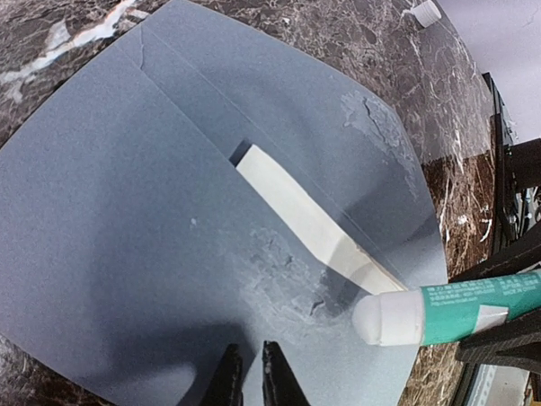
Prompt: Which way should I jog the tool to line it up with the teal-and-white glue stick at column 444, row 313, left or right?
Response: Easy: right.

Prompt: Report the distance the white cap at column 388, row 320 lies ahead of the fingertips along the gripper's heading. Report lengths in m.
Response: 0.005 m.

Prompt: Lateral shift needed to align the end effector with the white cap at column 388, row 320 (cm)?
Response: Should be 4.8 cm to the right.

